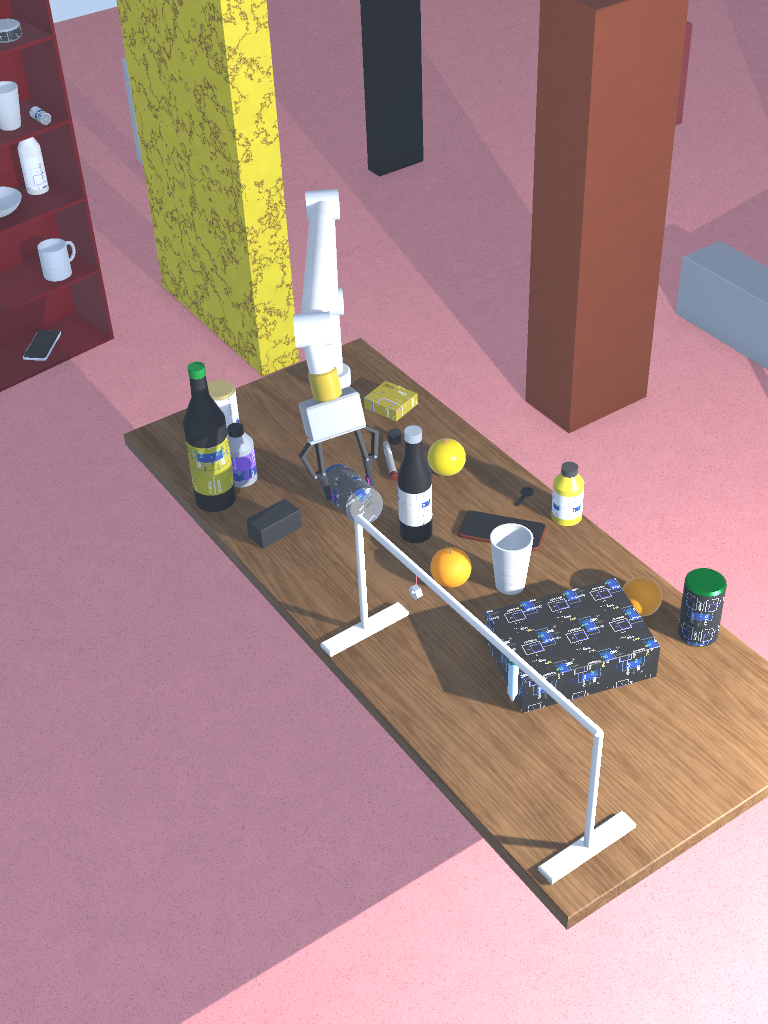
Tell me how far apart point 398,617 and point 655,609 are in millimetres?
429

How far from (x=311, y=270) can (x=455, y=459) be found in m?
0.474

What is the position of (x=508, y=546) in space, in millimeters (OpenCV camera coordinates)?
(214, 59, 2383)

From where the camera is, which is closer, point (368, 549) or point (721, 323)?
point (368, 549)

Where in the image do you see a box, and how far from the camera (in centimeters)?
(575, 642), 219.5 centimeters

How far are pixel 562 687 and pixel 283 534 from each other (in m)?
0.621

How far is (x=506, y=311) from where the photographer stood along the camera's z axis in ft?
14.238

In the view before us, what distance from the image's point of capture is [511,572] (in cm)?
234.2

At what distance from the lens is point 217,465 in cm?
251.4

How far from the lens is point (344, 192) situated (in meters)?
4.977

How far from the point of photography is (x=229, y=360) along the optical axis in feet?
13.738

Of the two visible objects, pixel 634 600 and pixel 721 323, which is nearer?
pixel 634 600

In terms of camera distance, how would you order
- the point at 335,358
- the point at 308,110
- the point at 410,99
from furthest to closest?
the point at 308,110, the point at 410,99, the point at 335,358

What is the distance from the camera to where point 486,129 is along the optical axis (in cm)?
532.5

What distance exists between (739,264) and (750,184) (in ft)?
3.100

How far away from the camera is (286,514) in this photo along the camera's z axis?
98.49 inches

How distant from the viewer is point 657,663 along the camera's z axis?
220.7 cm

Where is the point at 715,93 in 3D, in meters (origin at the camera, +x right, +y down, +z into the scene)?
(1.314, -1.659, 5.497)

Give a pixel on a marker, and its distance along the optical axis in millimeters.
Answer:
(389, 459), 2659 millimeters
